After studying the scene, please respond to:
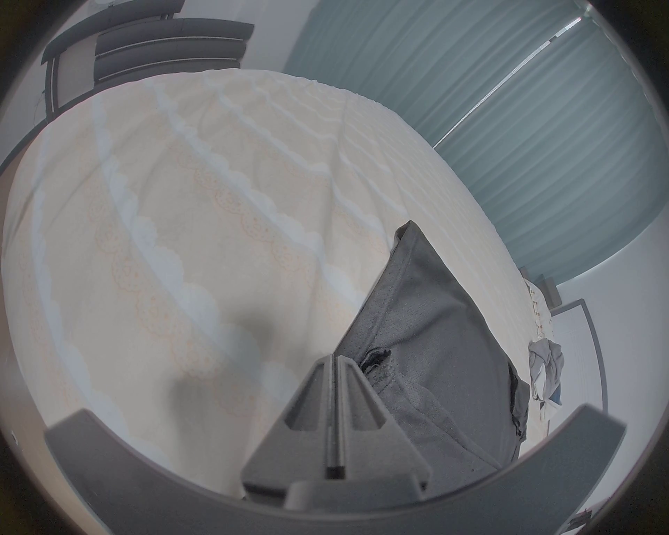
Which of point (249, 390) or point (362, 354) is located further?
point (362, 354)

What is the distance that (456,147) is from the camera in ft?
3.32

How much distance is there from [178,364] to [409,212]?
0.28 metres

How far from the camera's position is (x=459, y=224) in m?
0.36

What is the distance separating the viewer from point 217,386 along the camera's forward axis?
0.07 meters

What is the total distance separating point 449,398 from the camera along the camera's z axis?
0.13m

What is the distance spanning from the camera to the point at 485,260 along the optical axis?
1.263 ft

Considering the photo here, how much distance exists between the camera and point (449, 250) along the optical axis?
0.26 m

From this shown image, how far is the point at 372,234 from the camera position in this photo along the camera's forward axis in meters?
0.17

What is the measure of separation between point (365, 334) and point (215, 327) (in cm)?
8.8

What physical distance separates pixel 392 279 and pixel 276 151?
0.17m

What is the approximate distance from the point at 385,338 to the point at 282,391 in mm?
74

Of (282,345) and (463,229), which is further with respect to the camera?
(463,229)

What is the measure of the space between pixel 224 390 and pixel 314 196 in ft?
0.49

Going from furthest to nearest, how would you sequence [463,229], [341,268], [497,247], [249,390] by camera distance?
[497,247], [463,229], [341,268], [249,390]

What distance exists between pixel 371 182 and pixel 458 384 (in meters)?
0.26

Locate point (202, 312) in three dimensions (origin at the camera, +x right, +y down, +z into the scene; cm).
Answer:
(-6.6, 2.2, 7.7)

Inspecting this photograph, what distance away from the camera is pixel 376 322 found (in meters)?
0.12

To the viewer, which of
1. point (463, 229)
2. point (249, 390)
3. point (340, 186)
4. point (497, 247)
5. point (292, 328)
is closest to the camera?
point (249, 390)

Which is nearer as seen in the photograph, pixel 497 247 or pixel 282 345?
pixel 282 345

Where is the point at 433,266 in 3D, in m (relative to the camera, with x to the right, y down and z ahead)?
(0.111, -0.001, 0.187)

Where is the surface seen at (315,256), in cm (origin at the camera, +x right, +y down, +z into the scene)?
(-1.3, -0.8, 12.5)

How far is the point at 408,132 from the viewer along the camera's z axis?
2.173ft
